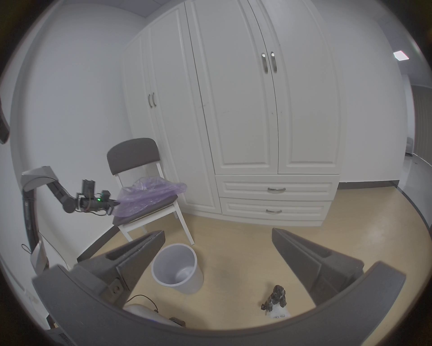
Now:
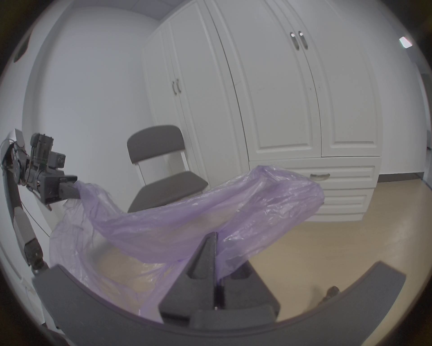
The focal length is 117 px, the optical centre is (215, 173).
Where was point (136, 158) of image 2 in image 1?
[116, 170]
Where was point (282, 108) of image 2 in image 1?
[244, 131]
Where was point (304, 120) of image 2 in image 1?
[264, 142]
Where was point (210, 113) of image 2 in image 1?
[181, 130]
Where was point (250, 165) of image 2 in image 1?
[216, 178]
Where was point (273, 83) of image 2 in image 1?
[237, 107]
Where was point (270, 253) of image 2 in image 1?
[233, 252]
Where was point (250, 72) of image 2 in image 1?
[218, 95]
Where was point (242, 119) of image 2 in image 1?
[209, 138]
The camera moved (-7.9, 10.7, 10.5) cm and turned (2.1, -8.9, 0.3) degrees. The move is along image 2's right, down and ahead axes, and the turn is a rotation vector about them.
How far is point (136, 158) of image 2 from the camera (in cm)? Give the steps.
In image 1: (116, 170)
Lens distortion: too large to triangulate
Estimated depth ≈ 67.6 cm
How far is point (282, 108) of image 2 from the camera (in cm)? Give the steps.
In image 1: (244, 131)
Lens distortion: too large to triangulate
Estimated depth ≈ 47.7 cm
